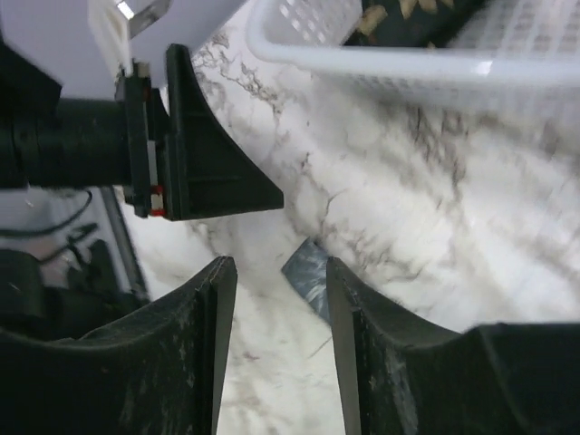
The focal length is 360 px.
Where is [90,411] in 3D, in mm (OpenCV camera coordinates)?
(-30, 28, 52)

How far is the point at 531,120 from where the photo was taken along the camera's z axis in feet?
0.81

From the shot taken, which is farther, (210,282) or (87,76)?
(87,76)

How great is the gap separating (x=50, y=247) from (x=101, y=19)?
0.36 metres

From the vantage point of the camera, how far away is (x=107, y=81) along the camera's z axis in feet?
1.58

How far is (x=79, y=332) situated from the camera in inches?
13.33

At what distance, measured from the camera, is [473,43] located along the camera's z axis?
0.903 ft

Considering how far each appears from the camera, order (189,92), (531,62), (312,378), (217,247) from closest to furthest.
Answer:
1. (531,62)
2. (189,92)
3. (312,378)
4. (217,247)

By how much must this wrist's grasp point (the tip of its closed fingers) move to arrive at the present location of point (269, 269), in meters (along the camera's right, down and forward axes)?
(-0.015, 0.024, 0.165)

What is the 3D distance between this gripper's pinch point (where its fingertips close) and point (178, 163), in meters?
0.10

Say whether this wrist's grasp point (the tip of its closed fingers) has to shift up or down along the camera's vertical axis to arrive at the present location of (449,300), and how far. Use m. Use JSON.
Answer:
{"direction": "down", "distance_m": 0.035}

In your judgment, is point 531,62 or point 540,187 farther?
point 540,187

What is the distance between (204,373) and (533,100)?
27.5 centimetres

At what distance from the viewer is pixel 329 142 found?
12.69 inches

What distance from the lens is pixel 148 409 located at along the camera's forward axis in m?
0.07

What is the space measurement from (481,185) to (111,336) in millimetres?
253

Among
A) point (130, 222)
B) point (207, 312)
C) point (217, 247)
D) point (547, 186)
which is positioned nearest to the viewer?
point (207, 312)

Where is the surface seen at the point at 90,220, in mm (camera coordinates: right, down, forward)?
(-261, 1, 453)

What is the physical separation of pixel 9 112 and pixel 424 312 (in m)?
0.28

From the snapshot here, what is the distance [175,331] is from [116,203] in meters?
0.42

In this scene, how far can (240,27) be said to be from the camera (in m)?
0.43

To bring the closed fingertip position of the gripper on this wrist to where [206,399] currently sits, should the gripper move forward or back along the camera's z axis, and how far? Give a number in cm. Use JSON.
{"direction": "back", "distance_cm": 4.7}

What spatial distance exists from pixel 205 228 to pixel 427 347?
13.45 inches

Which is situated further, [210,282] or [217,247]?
[217,247]

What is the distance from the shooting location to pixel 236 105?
0.40m

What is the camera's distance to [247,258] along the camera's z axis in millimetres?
329

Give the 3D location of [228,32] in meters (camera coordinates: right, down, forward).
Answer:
(-0.081, -0.236, 0.443)
